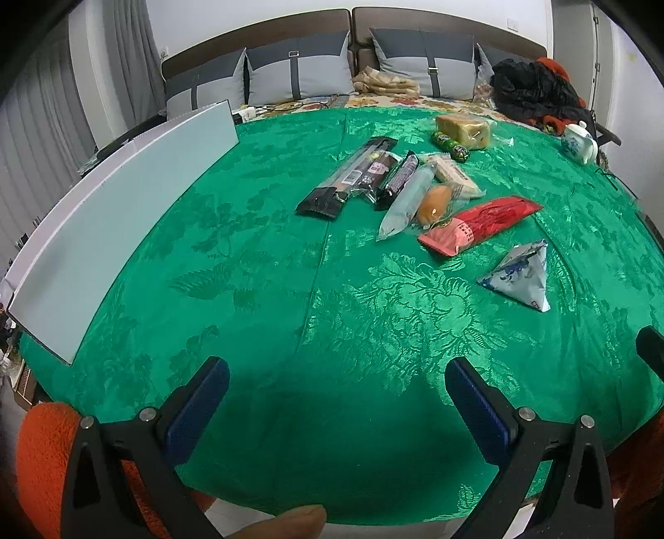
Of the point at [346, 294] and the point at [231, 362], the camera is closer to the point at [231, 362].
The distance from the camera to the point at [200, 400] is 7.9 centimetres.
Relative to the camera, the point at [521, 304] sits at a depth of 15.2 centimetres.
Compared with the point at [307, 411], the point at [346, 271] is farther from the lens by 6.0 centimetres.
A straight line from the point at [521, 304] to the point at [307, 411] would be 16.4 centimetres long.
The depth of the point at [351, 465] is 10.7 centimetres.
